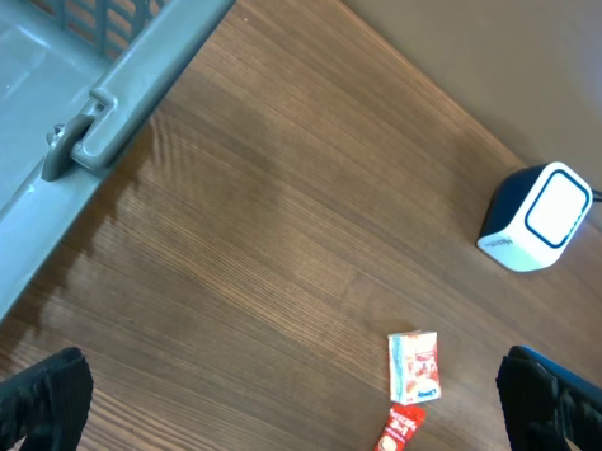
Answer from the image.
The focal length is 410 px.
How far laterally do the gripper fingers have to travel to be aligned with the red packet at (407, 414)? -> Estimate: 12.0cm right.
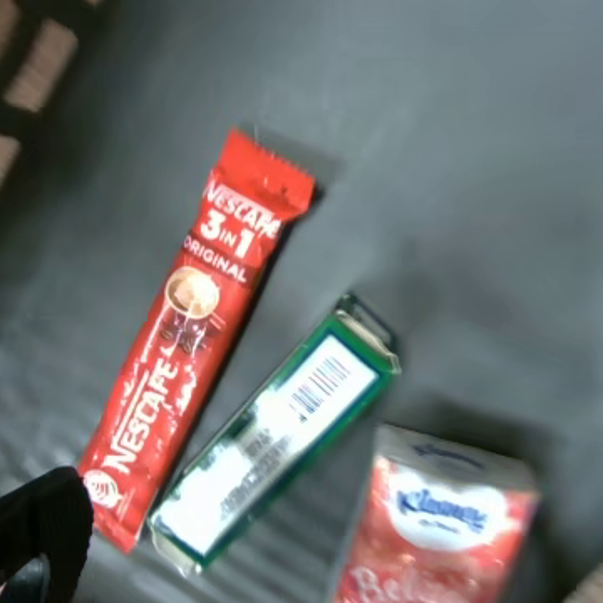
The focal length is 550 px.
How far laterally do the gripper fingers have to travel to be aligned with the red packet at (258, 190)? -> Estimate: 3.3cm left.
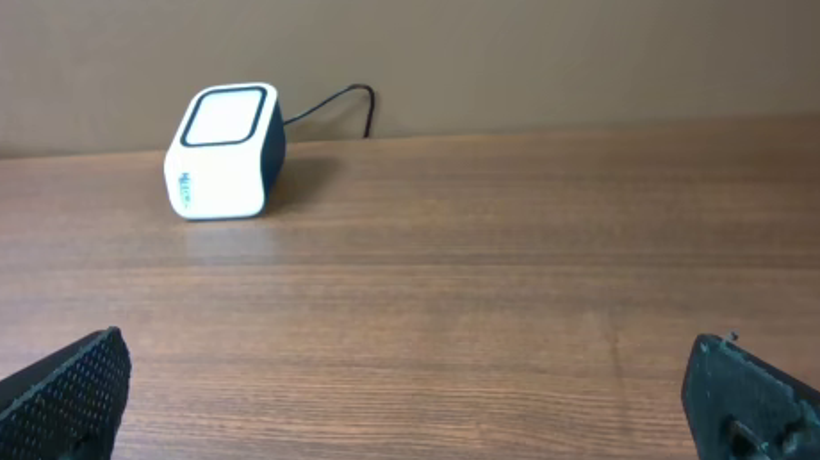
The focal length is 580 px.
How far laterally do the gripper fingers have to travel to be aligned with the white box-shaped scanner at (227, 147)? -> Estimate: 15.9cm left.
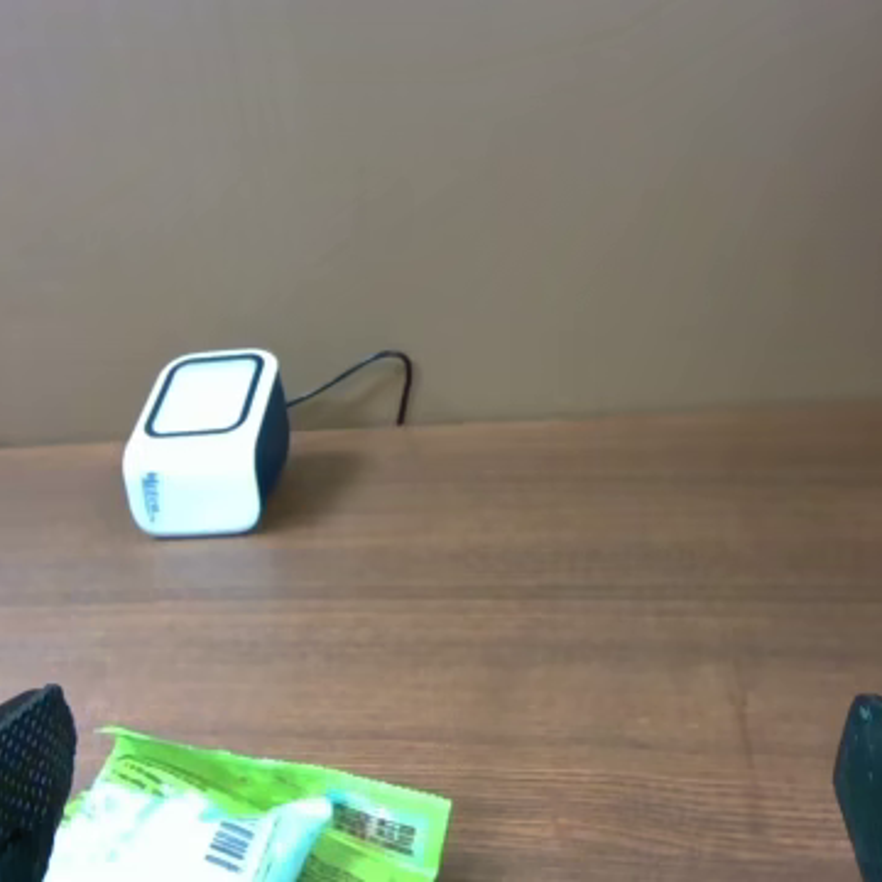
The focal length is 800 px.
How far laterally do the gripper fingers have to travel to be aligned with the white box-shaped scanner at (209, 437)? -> Estimate: 15.9cm left.
